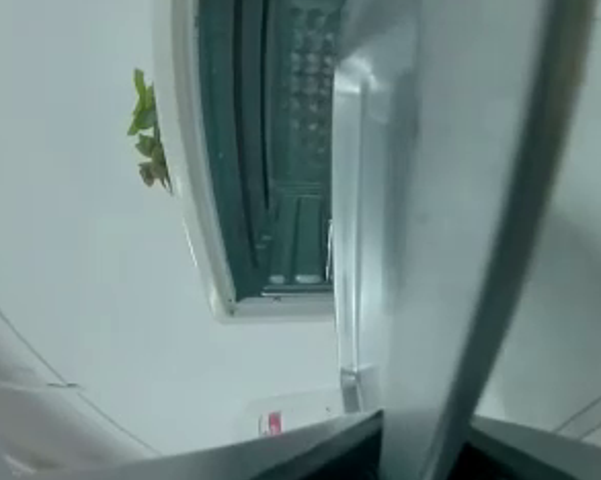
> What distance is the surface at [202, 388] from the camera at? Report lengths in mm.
Somewhere near 1353 millimeters.
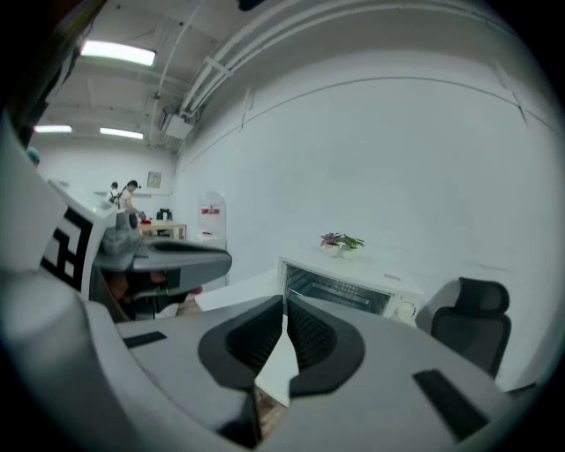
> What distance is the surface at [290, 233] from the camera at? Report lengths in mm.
Somewhere near 922 millimeters.
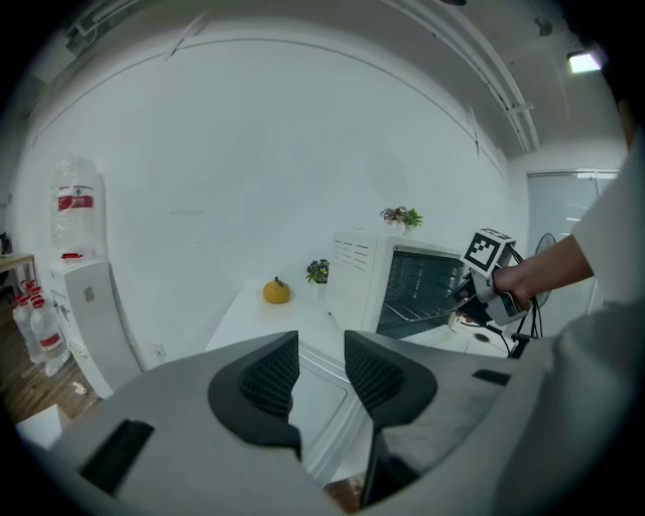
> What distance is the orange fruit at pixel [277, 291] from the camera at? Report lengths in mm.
Somewhere near 515 millimeters.
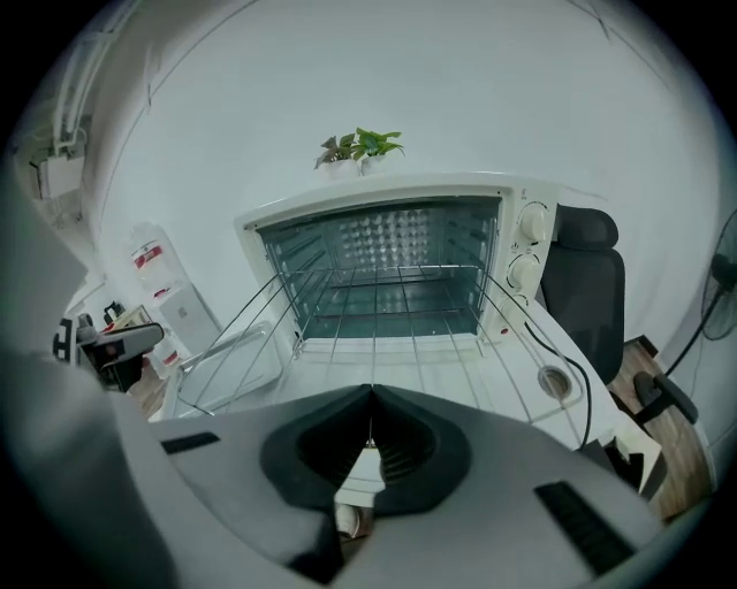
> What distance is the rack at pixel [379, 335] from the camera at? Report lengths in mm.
Somewhere near 315 millimeters.
